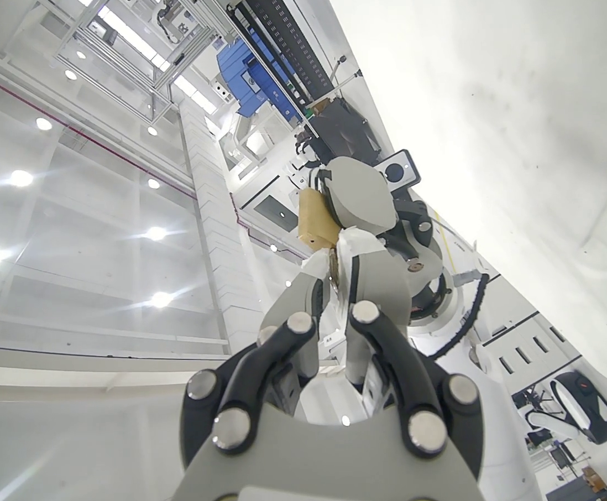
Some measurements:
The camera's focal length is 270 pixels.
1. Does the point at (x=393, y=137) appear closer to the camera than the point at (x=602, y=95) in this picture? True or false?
false
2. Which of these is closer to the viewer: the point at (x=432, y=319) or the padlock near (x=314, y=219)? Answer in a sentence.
Between the point at (x=432, y=319) and the padlock near (x=314, y=219), the one closer to the camera is the padlock near (x=314, y=219).
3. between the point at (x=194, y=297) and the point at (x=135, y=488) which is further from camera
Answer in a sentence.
Between the point at (x=194, y=297) and the point at (x=135, y=488), the one lying at greater depth is the point at (x=194, y=297).
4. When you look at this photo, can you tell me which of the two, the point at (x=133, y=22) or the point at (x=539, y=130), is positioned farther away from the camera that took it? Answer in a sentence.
Comparing the point at (x=133, y=22) with the point at (x=539, y=130), the object at greater depth is the point at (x=133, y=22).
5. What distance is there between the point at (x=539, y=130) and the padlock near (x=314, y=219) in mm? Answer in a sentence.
Between the point at (x=539, y=130) and the padlock near (x=314, y=219), the distance is 217 millimeters.
